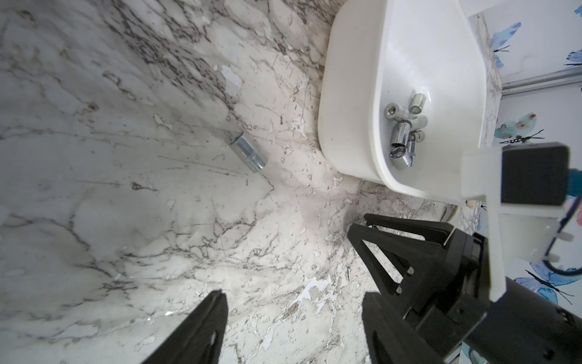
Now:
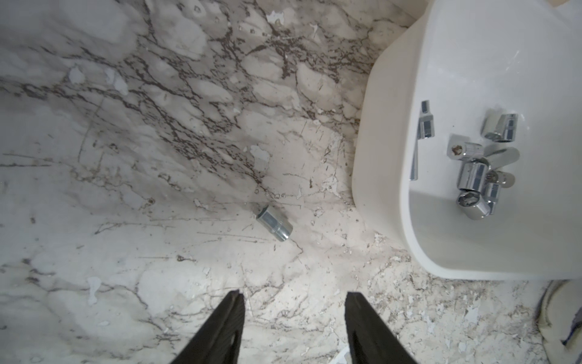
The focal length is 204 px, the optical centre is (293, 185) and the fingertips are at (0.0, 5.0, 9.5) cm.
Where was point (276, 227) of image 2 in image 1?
[251, 155]
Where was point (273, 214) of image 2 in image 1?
[248, 141]
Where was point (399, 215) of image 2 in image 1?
[371, 141]
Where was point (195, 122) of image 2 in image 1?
[155, 18]
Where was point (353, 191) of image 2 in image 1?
[319, 133]
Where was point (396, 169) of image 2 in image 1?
[367, 98]
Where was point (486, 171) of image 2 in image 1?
[409, 131]
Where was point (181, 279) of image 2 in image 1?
[137, 212]
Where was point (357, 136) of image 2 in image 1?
[322, 82]
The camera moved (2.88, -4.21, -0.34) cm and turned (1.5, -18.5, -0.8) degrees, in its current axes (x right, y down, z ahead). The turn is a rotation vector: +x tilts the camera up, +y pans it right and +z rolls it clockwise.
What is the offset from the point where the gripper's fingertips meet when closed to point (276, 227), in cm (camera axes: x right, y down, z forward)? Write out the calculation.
In image 1: (251, 155)
Lens distortion: small
Without the rotation = (251, 155) rotated by (-1.5, 18.5, 0.8) degrees = (318, 161)
Shift in y = 161 - 227 = -66 px
Pixels from centre = 161 - 185 = -24 px
Depth = (focal length × move down - pixels from centre × move ahead) / shift = (204 × (-4.21) - (-24) × (-0.34)) / (-66) = (-858.84 - 8.16) / (-66) = -867 / (-66) = 13.1 cm
Right of the camera ≈ -1.1 cm
Down from the camera ≈ 2.5 cm
Offset = (right, down, depth) - fingertips = (-1.1, 2.5, 13.1) - (0.0, 5.0, 9.5) = (-1.1, -2.5, 3.6) cm
Would closing now pinch that exact spot? no
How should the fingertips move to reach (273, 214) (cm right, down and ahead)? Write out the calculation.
In image 1: (248, 141)
Lens distortion: small
Without the rotation = (248, 141) rotated by (-1.5, 18.5, 0.8) degrees = (315, 147)
Shift in y = 147 - 214 = -67 px
Pixels from centre = 147 - 185 = -38 px
Depth = (focal length × move down - pixels from centre × move ahead) / shift = (204 × (-4.21) - (-38) × (-0.34)) / (-67) = (-858.84 - 12.92) / (-67) = -871.76 / (-67) = 13.0 cm
Right of the camera = (x - centre x) × depth / focal length = (273 - 293) × 13.0 / 204 = -1.3 cm
Down from the camera = (y - centre y) × depth / focal length = (214 - 185) × 13.0 / 204 = 1.8 cm
Offset = (right, down, depth) - fingertips = (-1.3, 1.8, 13.0) - (0.0, 5.0, 9.5) = (-1.3, -3.2, 3.5) cm
Would closing now pinch that exact spot? no
